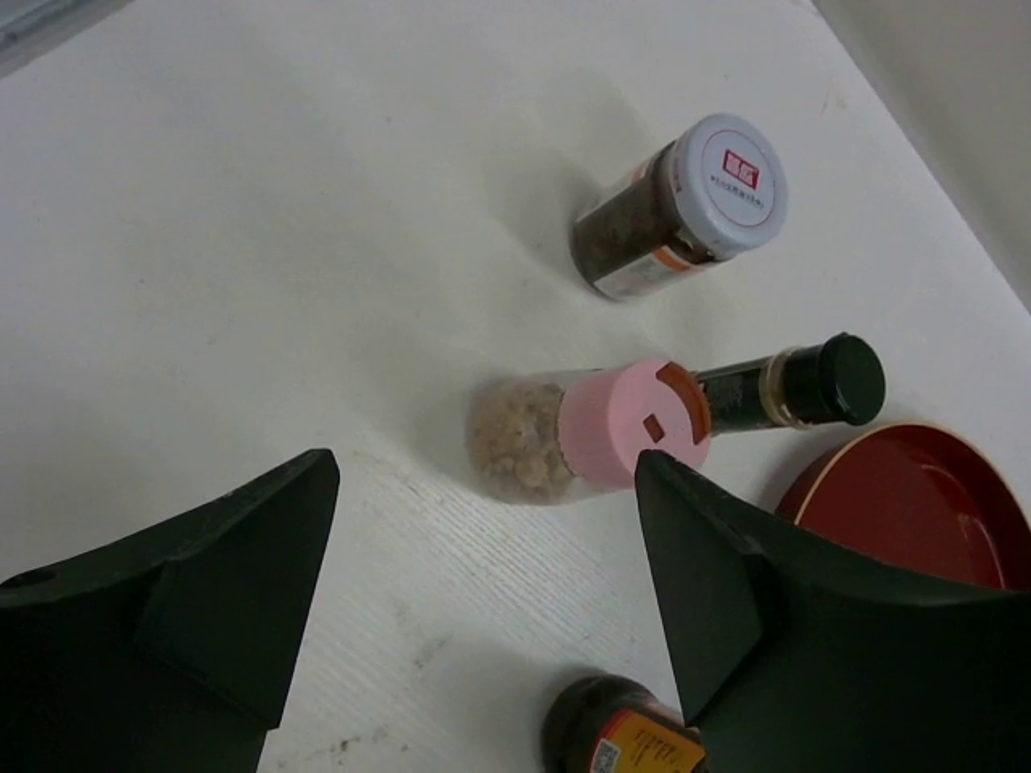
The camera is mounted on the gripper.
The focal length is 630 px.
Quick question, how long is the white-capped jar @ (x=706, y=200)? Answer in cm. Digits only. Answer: 10.5
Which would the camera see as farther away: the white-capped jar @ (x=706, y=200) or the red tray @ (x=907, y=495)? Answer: red tray
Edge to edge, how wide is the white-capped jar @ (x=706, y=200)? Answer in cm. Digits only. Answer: 5.7
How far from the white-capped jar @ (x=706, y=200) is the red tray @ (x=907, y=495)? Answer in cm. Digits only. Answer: 30.7
